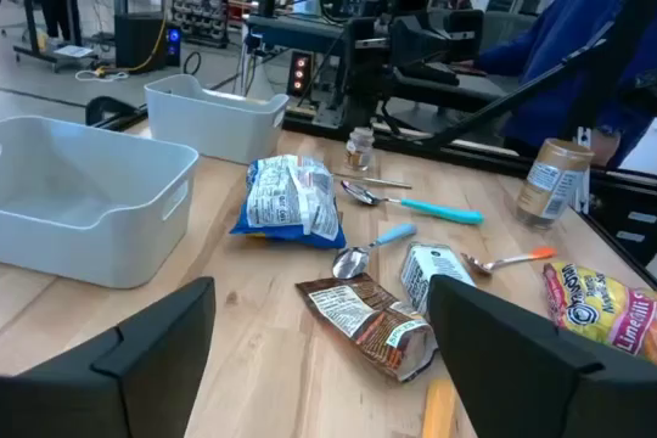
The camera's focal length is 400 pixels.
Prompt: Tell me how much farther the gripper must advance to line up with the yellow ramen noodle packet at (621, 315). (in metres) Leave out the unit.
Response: 0.174

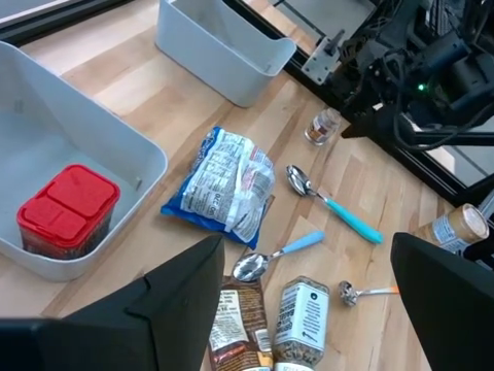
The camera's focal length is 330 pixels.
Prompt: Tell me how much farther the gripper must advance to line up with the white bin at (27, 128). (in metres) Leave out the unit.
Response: 0.249

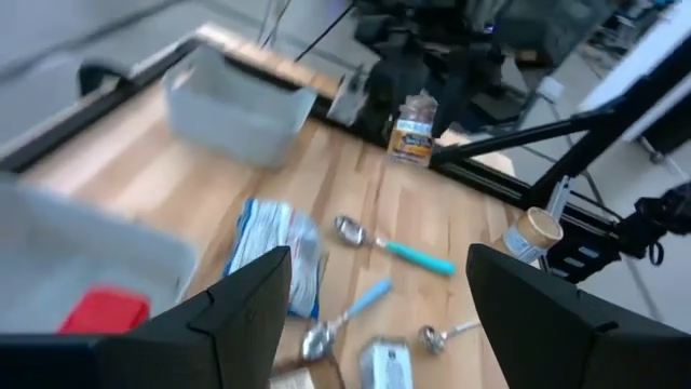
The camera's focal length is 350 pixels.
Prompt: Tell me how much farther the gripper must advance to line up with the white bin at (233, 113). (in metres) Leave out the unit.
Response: 0.384

